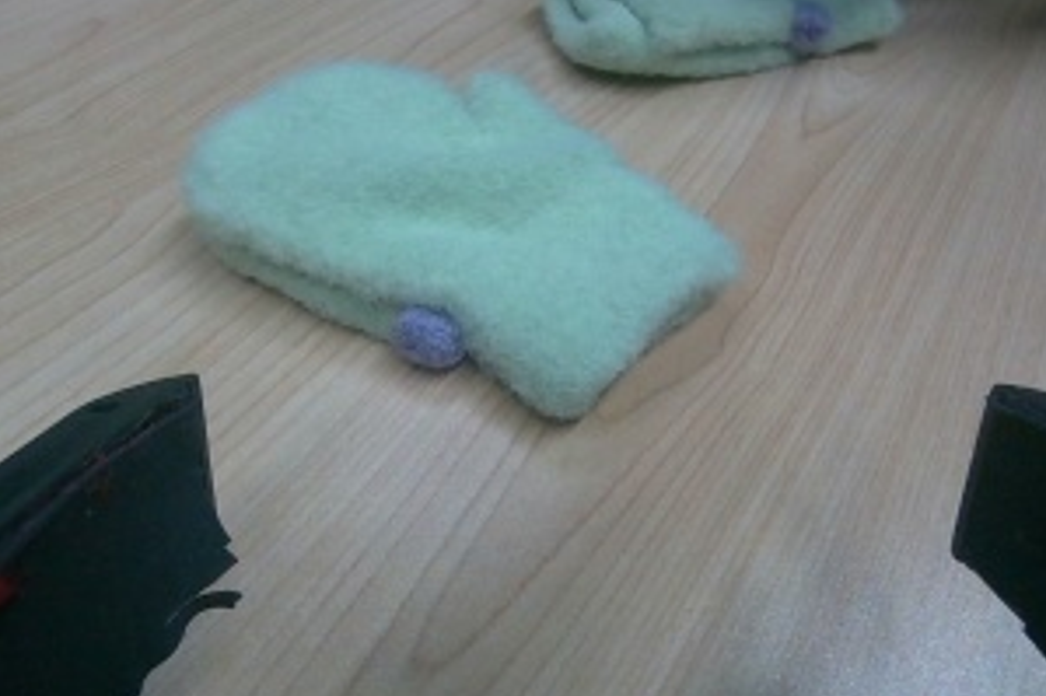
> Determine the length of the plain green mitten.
around 10.6 cm
